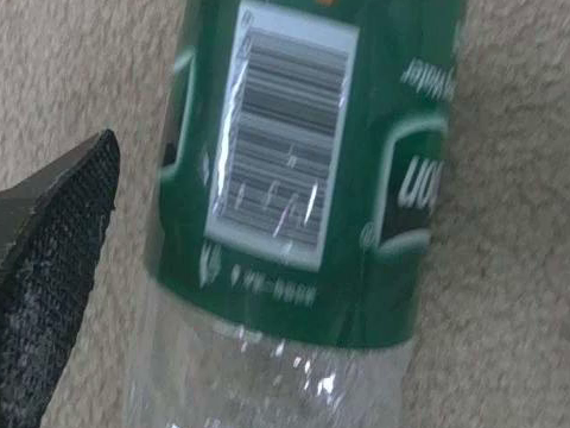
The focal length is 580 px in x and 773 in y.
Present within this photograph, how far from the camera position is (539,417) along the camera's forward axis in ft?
0.45

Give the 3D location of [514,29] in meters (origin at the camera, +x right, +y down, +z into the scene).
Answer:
(0.056, -0.034, 0.136)

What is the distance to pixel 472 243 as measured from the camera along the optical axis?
0.457ft

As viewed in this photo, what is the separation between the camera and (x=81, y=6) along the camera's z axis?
0.524ft

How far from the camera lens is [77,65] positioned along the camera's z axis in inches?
6.29

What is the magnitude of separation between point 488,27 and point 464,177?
0.093 feet

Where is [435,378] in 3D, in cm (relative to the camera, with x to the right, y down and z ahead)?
(3.7, 3.0, 14.2)

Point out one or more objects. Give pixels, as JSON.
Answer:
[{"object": "clear bottle", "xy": [321, 118]}]

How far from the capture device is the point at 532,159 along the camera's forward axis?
136 millimetres

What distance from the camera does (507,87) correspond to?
0.14 metres

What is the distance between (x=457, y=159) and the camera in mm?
140

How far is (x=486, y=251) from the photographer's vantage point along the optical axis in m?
0.14
